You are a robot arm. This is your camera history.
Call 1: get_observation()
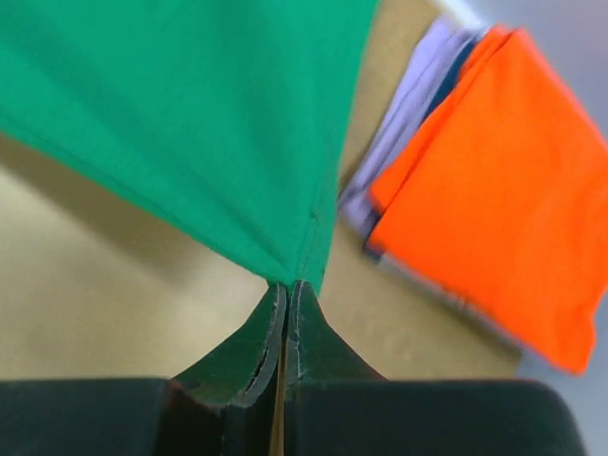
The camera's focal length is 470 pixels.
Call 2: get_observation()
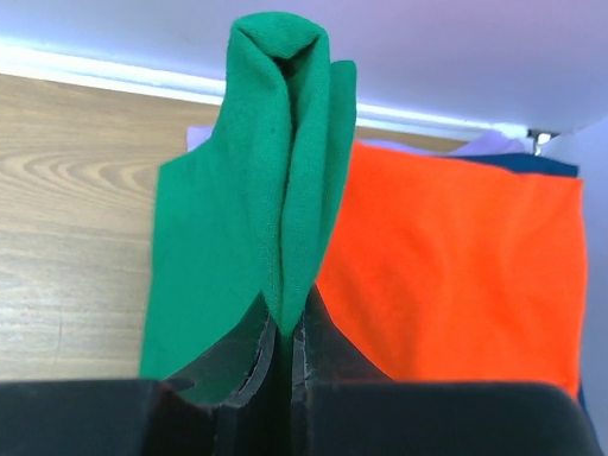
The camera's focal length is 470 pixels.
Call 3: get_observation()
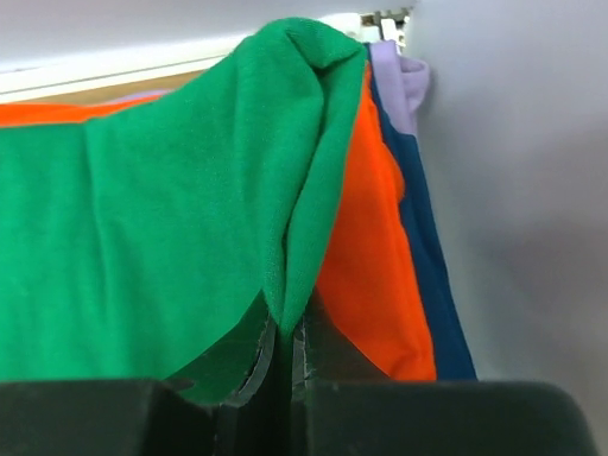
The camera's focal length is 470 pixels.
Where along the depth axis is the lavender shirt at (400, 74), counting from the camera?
23.3 centimetres
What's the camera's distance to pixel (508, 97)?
20.4 centimetres
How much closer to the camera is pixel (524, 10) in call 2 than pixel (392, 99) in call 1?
17.6 centimetres
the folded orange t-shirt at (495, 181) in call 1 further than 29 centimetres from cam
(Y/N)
Y
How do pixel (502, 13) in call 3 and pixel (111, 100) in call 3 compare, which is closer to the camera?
pixel (502, 13) in call 3
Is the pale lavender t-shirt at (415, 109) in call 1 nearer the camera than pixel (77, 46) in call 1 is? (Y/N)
N
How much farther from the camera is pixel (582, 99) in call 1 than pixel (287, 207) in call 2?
35.6 centimetres
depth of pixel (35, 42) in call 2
31.1 centimetres
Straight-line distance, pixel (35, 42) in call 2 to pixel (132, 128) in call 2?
8.1 centimetres
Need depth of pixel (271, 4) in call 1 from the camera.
35.0 centimetres
